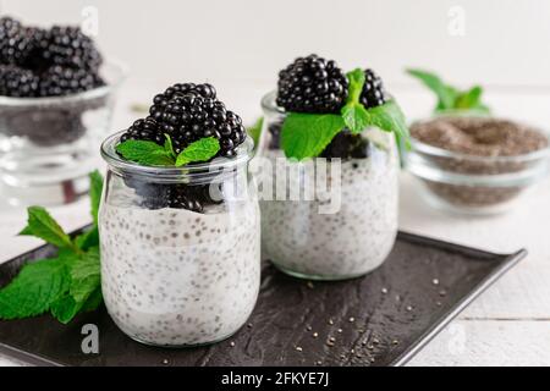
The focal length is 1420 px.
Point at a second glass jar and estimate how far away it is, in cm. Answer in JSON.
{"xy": [340, 227], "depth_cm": 71.8}
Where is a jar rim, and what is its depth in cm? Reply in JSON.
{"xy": [176, 171], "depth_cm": 62.3}
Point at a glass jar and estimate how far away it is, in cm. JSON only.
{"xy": [180, 248], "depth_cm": 63.5}
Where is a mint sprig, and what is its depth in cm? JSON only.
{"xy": [168, 152], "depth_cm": 62.5}
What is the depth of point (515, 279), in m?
0.76
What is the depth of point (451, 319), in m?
0.69
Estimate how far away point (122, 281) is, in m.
0.65
